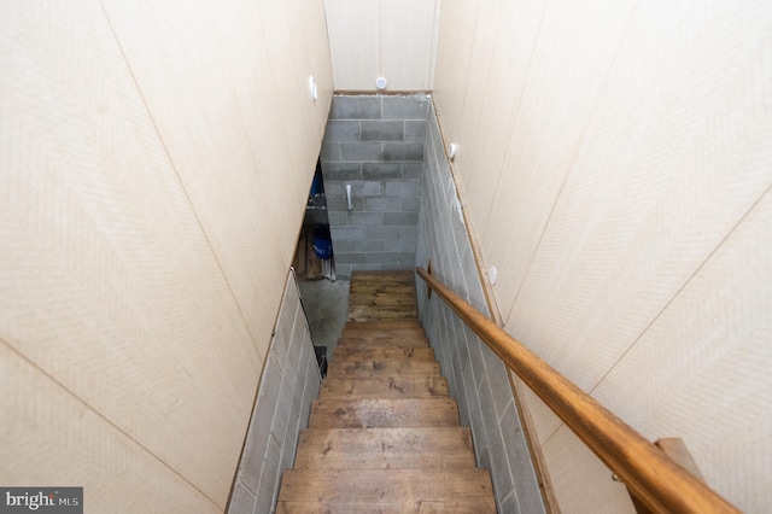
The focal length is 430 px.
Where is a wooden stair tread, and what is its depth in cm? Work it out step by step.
Pixel: (385, 484)
Edges: (281, 486), (491, 484)
Apparent span = √((491 − 281)² + (486 − 484)²) = 210 px
Physical span ≈ 86.0 cm
Distance from the camera = focal length × physical span ÷ apparent span = 430 × 86.0 ÷ 210 = 176.1 cm
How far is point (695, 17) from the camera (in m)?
0.874
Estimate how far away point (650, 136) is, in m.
0.946
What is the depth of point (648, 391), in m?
0.960
